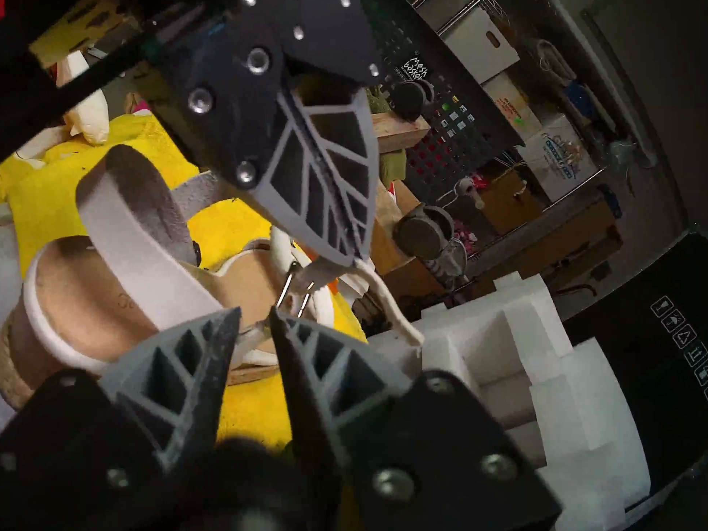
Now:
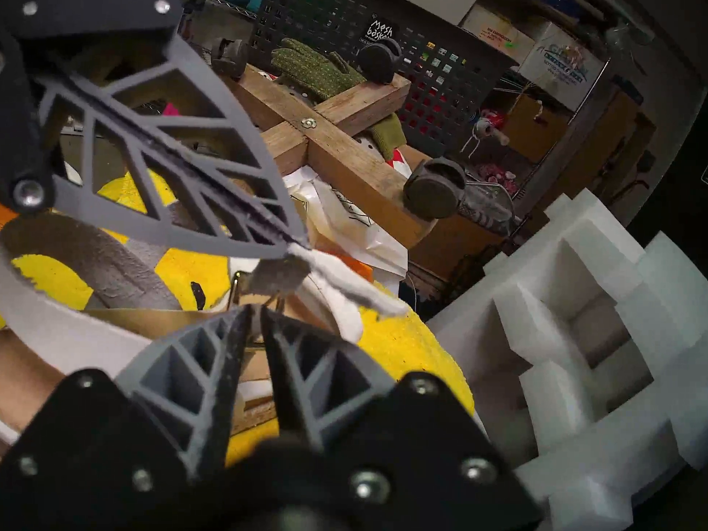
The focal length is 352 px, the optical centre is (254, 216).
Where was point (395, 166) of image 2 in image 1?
[390, 197]
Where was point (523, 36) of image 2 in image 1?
[533, 117]
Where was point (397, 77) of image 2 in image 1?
[421, 119]
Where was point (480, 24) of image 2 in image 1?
[500, 92]
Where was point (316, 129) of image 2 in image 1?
hidden
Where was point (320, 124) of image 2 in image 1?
hidden
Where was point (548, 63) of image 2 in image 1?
[546, 151]
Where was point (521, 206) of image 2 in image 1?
[472, 269]
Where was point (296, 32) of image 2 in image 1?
hidden
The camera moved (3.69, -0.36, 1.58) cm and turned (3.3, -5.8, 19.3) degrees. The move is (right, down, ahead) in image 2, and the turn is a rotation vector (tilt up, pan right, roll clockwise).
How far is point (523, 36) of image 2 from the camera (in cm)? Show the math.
Match in image 1: (533, 117)
Lens distortion: too large to triangulate
Depth ≈ 158.9 cm
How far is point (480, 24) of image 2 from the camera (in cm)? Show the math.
Match in image 1: (500, 92)
Lens distortion: too large to triangulate
Depth ≈ 163.6 cm
